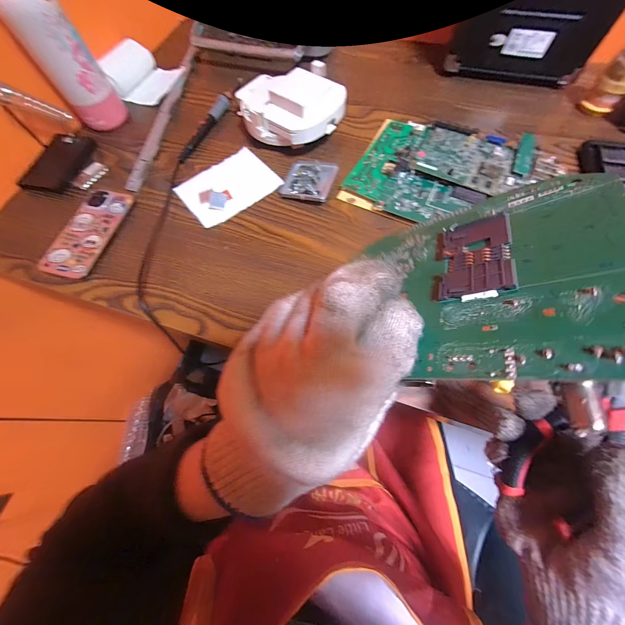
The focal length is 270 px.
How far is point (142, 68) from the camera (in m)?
0.454
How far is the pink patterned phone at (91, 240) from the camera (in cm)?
36.8
